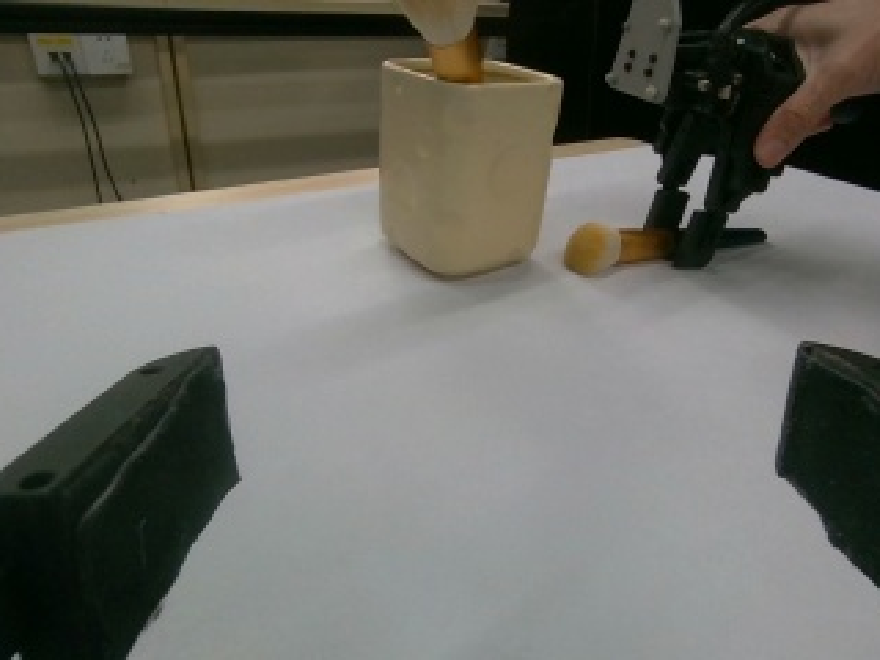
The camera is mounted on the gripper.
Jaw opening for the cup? around 98 mm
